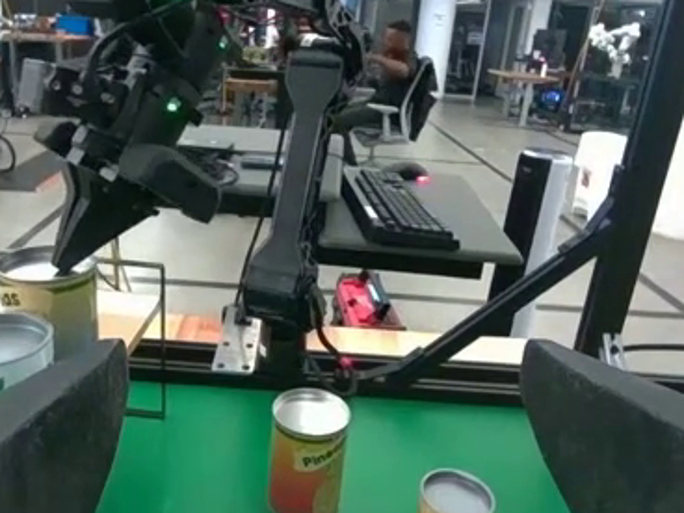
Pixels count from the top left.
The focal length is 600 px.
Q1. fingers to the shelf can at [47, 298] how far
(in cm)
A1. 32.7 centimetres

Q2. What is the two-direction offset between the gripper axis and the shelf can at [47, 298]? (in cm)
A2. 15.9 centimetres to the left, 10.3 centimetres down

